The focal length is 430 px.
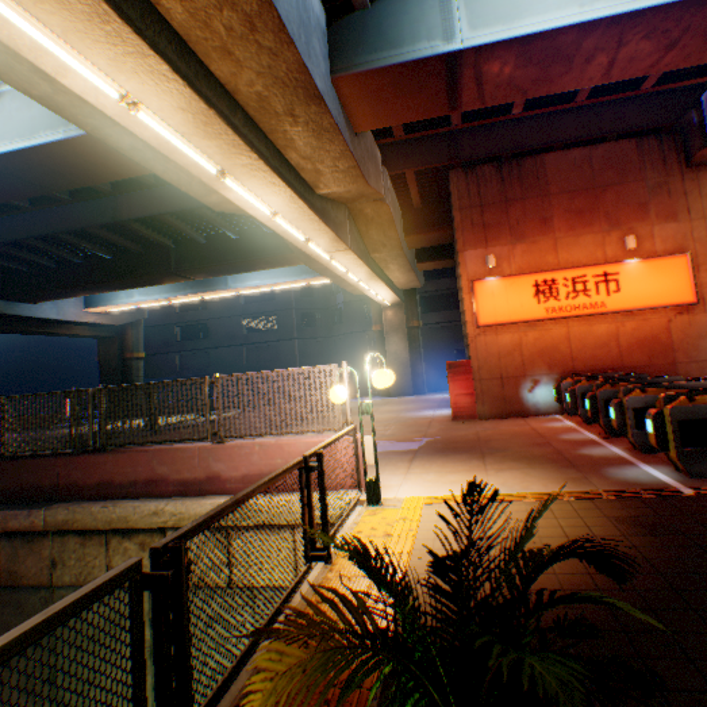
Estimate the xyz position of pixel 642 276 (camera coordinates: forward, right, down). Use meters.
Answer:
(13.24, 9.26, -2.49)

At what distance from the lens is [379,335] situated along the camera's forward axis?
29.4 m

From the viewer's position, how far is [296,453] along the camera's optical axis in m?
7.73

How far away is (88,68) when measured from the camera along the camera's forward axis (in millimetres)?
5415

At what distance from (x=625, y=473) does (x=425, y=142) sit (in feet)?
42.3

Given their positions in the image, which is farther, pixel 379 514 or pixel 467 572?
pixel 379 514

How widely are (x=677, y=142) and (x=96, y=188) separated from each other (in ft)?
64.4

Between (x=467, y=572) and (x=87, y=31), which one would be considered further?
(x=87, y=31)

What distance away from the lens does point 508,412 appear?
14406mm

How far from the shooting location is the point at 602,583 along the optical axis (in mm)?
3859

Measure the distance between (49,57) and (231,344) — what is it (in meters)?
39.9

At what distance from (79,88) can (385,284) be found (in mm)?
16866

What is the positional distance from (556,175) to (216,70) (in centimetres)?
1194

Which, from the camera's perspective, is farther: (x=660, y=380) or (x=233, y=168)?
(x=660, y=380)

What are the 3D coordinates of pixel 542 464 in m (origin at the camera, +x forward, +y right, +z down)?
(8.01, 3.51, 2.01)

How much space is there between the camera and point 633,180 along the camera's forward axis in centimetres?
1347

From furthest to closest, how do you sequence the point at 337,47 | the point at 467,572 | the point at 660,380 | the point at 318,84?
1. the point at 660,380
2. the point at 337,47
3. the point at 318,84
4. the point at 467,572

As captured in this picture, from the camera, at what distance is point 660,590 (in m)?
3.65

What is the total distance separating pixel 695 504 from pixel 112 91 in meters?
9.27

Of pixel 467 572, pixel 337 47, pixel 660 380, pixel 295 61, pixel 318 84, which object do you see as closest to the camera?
pixel 467 572

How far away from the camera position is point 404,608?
2096 mm

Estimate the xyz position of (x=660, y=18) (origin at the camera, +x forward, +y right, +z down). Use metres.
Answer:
(6.90, 5.38, -5.88)

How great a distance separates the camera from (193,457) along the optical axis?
8.21 metres
